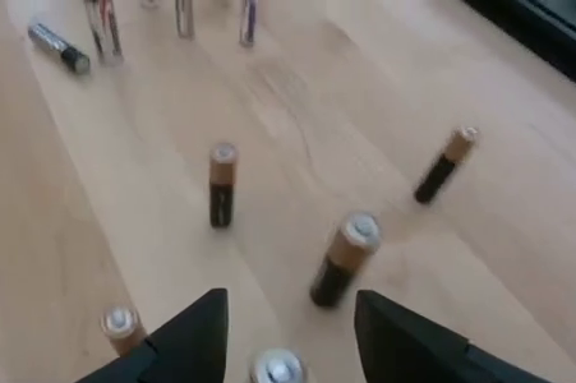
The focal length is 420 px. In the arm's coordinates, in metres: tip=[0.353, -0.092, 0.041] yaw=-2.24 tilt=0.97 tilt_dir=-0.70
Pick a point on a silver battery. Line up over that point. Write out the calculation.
Silver battery: pixel (50, 42)
Spot straight below the gripper: (278, 360)
Error right in the image ≈ -0.122 m
Error up in the image ≈ 0.166 m
Image right, in the arm's axes = (cos(yaw), sin(yaw)) = (cos(-2.24), sin(-2.24)) = (-0.620, -0.784)
Image up, in the arm's axes = (-sin(yaw), cos(yaw)) = (0.784, -0.620)
Move = error right × image right + error up × image up = -0.122 × (-0.620, -0.784) + 0.166 × (0.784, -0.620) = (0.206, -0.007) m
New position = tip + move = (0.353, -0.092) + (0.206, -0.007) = (0.559, -0.099) m
Distance to move = √(0.206² + (-0.007)²) = 0.206 m
Lined up to begin with (within 0.02 m)? 0.206 ≥ 0.02, so no
